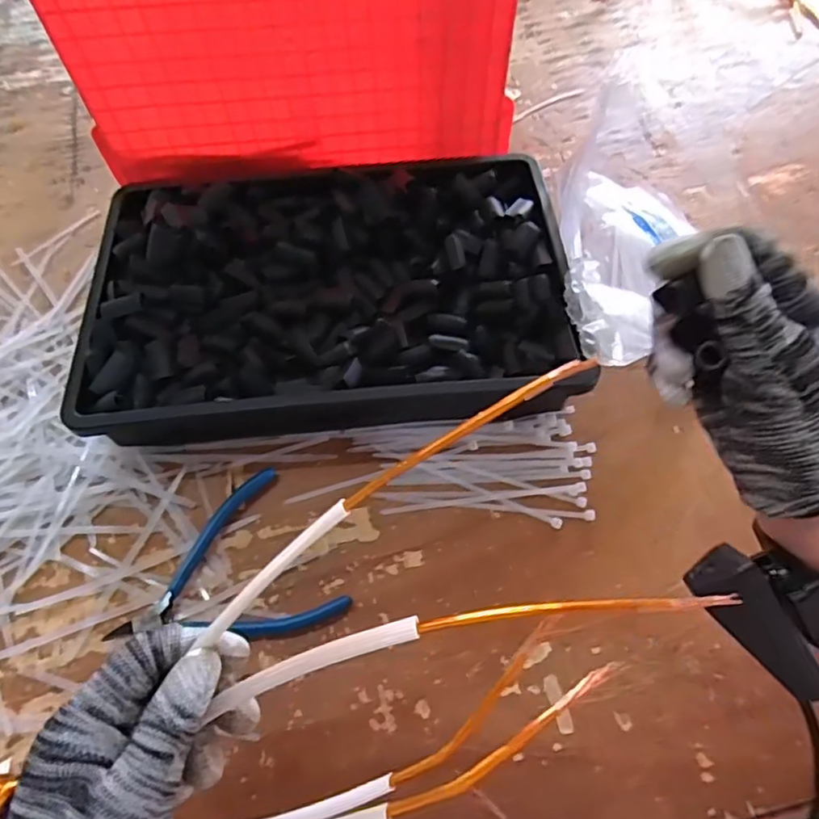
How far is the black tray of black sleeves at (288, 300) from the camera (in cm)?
48.8
